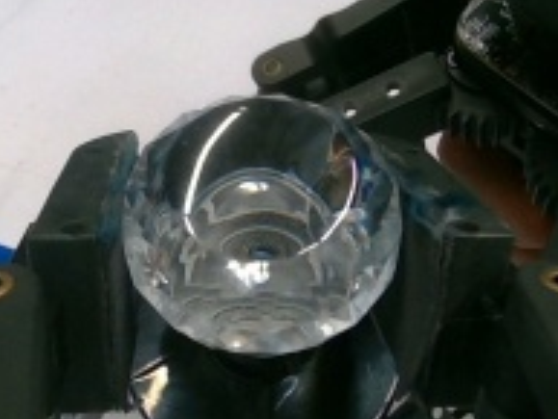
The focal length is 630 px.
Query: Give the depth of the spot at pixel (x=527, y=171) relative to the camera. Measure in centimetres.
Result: 13.9
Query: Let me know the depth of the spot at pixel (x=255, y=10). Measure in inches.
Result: 15.4
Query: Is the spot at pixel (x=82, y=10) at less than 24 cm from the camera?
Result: No
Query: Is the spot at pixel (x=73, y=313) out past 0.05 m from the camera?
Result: Yes
